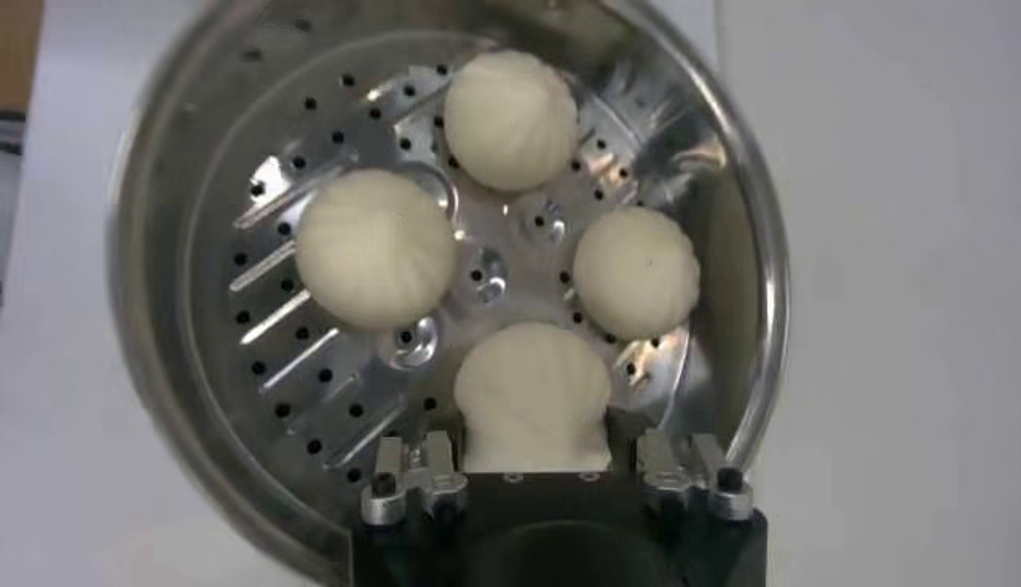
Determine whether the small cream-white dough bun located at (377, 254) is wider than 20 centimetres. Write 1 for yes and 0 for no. 0
